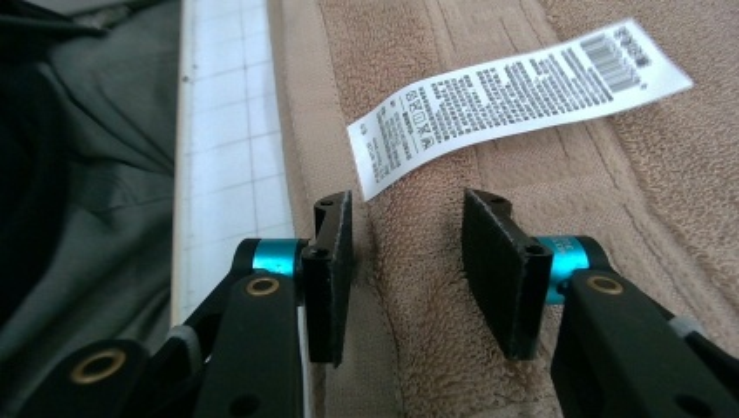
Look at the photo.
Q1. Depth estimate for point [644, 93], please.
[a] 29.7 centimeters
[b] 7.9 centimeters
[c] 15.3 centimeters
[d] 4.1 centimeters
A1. c

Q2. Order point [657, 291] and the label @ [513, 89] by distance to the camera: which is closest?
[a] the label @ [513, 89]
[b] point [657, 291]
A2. b

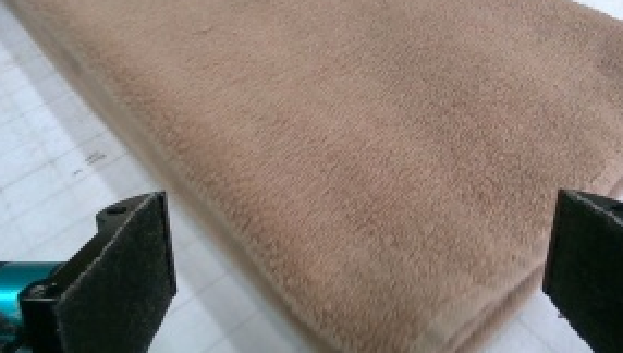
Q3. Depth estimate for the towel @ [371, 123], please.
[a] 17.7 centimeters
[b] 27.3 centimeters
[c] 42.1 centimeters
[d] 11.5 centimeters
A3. a

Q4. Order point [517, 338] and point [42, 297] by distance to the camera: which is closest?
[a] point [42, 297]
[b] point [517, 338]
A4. a

